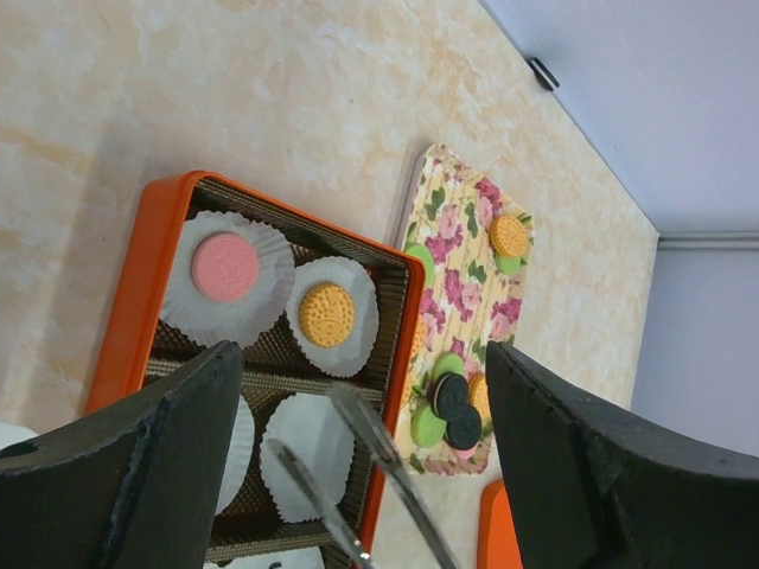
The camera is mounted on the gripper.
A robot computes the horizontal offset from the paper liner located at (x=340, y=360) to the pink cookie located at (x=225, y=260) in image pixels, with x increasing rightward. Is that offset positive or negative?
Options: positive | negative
negative
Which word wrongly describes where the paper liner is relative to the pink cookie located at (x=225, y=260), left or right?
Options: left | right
left
